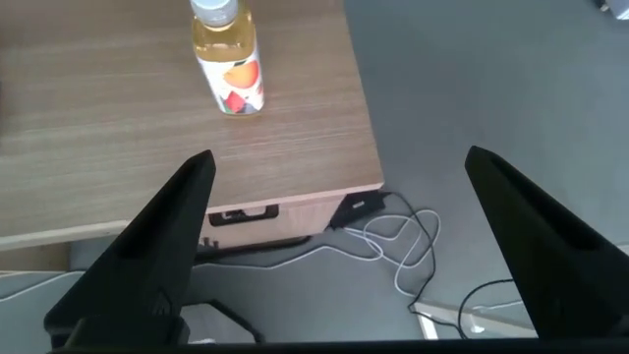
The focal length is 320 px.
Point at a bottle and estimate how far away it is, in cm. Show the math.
Location: (223, 29)
Edges: (199, 60), (257, 52)
Apparent span = √((257 - 199)² + (60 - 52)²) = 59 px
Real span ≈ 5.9 cm
Depth = focal length × real span / apparent span = 320 × 5.9 / 59 = 32.0 cm
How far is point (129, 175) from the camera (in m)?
0.41
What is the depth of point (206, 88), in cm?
45.3
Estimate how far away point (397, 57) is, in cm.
141.4
